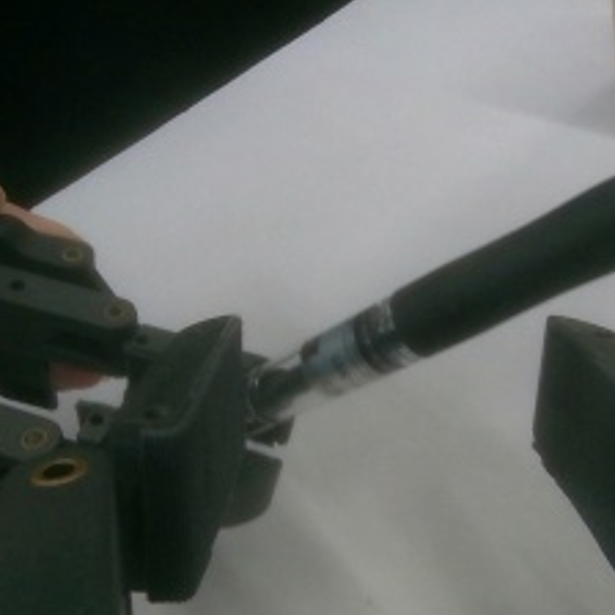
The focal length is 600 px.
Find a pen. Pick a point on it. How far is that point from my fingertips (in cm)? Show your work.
Where the fingertips would meet: pixel (386, 353), depth ≈ 11.2 cm
Pen: pixel (528, 264), depth ≈ 8.0 cm
Forward = object depth - fingertip depth = 8.0 - 11.2 = -3.2 cm
Right of the fingertips ≈ 1.7 cm
Down from the fingertips ≈ -1.4 cm
Distance = √(forward² + right² + down²) = √((-3.2)² + 1.7² + (-1.4)²) = 3.9 cm
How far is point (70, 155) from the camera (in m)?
0.43
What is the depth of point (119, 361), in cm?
14.2
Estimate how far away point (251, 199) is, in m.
0.30
